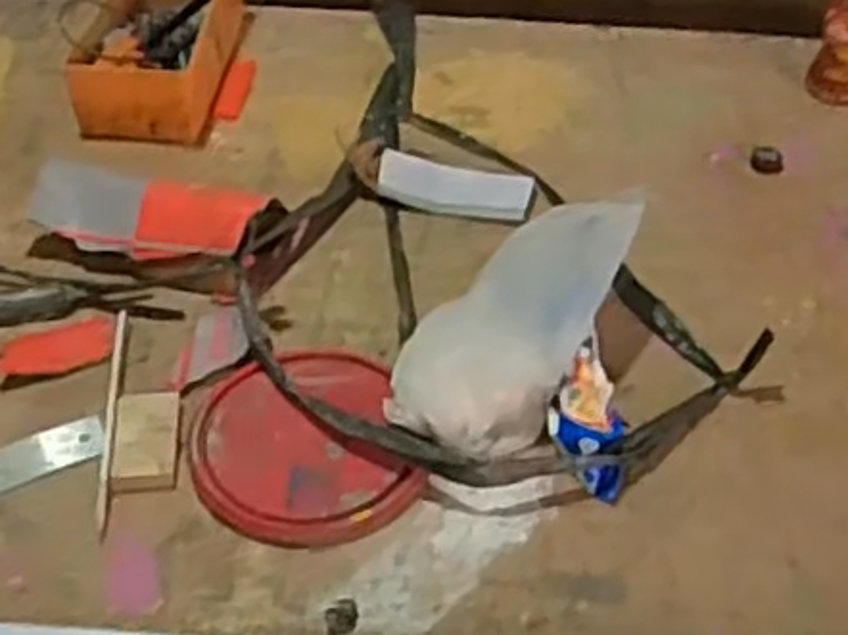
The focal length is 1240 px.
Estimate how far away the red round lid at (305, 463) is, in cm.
91.6
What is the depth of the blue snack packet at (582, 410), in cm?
90.9
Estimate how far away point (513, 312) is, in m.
0.91
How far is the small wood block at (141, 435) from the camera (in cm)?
91.4
